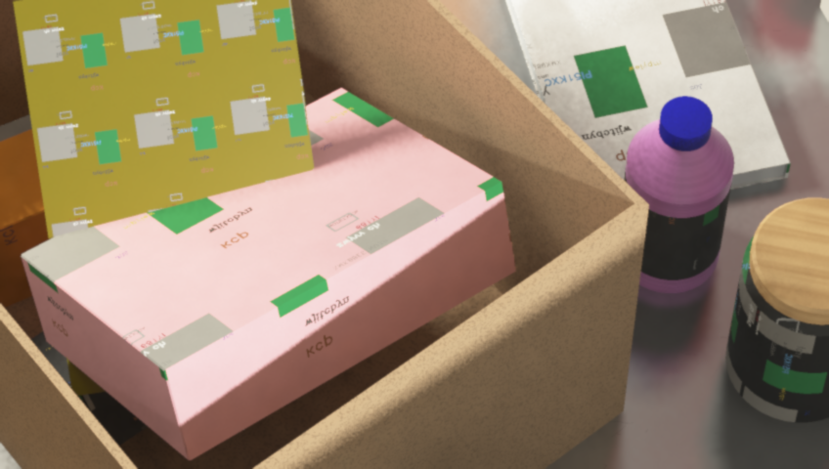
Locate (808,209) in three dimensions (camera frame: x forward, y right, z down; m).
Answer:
(1.379, 0.222, -0.014)

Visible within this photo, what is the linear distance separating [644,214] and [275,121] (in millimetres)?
218

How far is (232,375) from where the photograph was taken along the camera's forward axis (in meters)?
1.254

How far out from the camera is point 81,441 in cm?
123.7

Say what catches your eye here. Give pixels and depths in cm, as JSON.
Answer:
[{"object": "bottle", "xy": [680, 193], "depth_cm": 141.2}]

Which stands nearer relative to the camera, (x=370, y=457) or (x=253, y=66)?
(x=370, y=457)

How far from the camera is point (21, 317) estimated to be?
1.489 meters

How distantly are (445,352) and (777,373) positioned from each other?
26.0 centimetres

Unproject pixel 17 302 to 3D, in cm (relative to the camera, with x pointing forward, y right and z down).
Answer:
(149.4, -24.2, 4.1)

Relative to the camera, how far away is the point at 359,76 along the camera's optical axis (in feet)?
4.888

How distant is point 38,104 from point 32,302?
0.650 feet

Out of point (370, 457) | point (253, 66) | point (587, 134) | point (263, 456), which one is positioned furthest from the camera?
point (587, 134)

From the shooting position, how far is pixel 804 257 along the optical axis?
136.1cm

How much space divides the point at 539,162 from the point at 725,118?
24.6cm

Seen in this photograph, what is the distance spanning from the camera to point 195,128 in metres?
1.346

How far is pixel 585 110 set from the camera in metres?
1.552

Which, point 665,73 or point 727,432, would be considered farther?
point 665,73

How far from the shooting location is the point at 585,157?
128.8cm
